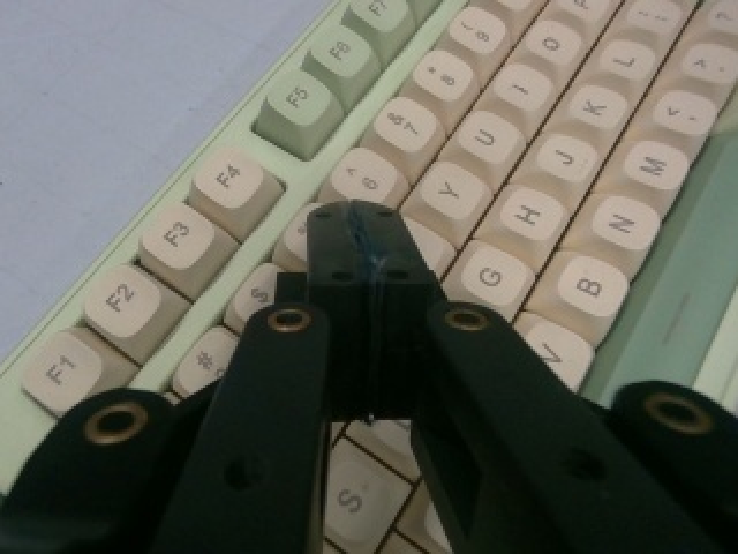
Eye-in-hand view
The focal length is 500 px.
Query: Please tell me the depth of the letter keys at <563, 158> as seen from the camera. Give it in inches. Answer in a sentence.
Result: The camera sees the letter keys at <563, 158> at a depth of 5.1 inches.
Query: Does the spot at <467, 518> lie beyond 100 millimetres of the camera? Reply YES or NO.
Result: NO
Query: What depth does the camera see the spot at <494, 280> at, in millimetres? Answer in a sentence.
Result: The spot at <494, 280> sits 116 millimetres from the camera.
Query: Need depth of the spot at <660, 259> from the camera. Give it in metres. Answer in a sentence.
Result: Looking through the camera, the spot at <660, 259> is about 0.122 metres away.
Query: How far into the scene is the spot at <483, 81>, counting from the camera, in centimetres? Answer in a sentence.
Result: Along the camera's viewing axis, the spot at <483, 81> is 13.9 centimetres out.
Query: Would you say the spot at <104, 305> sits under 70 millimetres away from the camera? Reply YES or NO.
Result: NO
